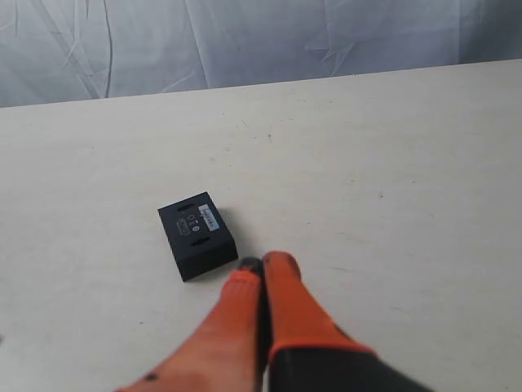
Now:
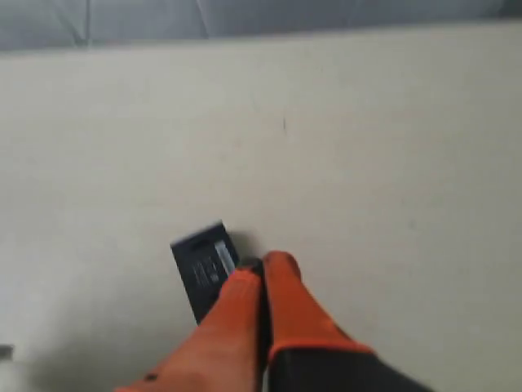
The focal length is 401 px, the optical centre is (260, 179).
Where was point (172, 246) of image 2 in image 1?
[159, 209]
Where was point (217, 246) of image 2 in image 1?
[200, 206]
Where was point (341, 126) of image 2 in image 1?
[320, 135]
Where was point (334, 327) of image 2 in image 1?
on the gripper
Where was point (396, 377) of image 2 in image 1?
on the gripper
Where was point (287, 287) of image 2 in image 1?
on the gripper
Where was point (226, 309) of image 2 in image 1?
on the gripper
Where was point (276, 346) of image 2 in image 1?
on the gripper
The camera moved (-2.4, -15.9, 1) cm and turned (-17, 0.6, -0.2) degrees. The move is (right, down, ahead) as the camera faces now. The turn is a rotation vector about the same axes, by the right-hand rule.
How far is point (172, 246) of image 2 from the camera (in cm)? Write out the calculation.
Same point in image 1: (159, 209)
Lens distortion: small
With the camera's turn undone = (159, 209) rotated by (17, -0.6, 0.2) degrees = (152, 88)
Disparity in y = 88 - 246 = -158 px
Pixels from centre = 88 - 179 = -91 px
Depth = (focal length * move down - pixels from centre * move ahead) / disparity = (401 * (-15.9) - (-91) * 1) / (-158) = (-6375.9 - (-91)) / (-158) = -6284.9 / (-158) = 39.8 cm
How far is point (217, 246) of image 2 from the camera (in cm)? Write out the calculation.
Same point in image 1: (200, 206)
Lens distortion: small
With the camera's turn undone = (200, 206) rotated by (17, -0.6, 0.2) degrees = (194, 85)
Disparity in y = 85 - 246 = -161 px
Pixels from centre = 85 - 179 = -94 px
Depth = (focal length * move down - pixels from centre * move ahead) / disparity = (401 * (-15.9) - (-94) * 1) / (-161) = (-6375.9 - (-94)) / (-161) = -6281.9 / (-161) = 39.0 cm
